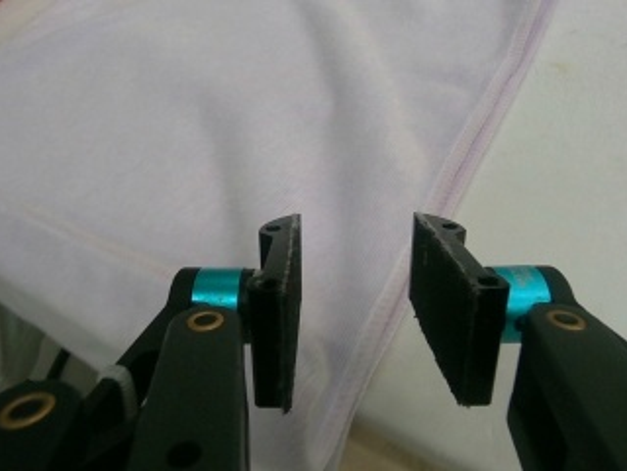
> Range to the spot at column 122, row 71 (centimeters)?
28
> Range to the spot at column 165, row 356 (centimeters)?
6
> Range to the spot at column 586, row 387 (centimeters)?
5
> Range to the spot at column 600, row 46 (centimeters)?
22
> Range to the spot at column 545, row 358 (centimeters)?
6
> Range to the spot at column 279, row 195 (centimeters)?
19
